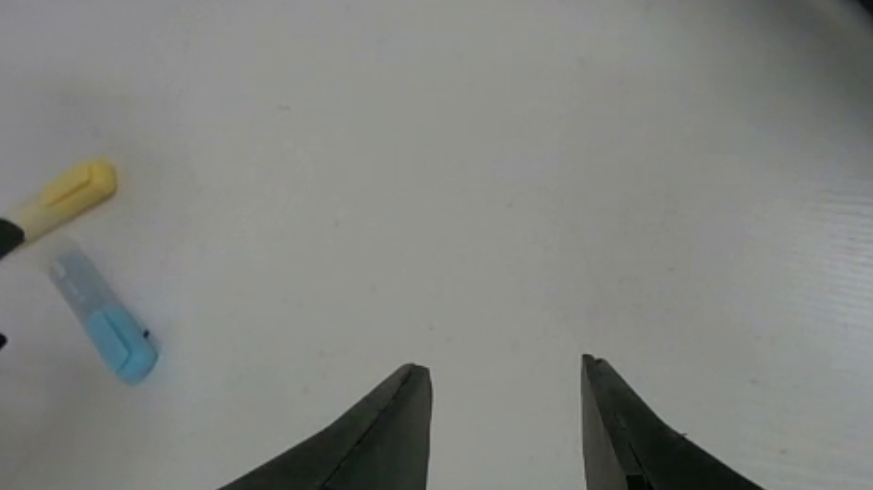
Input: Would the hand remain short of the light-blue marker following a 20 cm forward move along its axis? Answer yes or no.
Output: No
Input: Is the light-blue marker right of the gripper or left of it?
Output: left
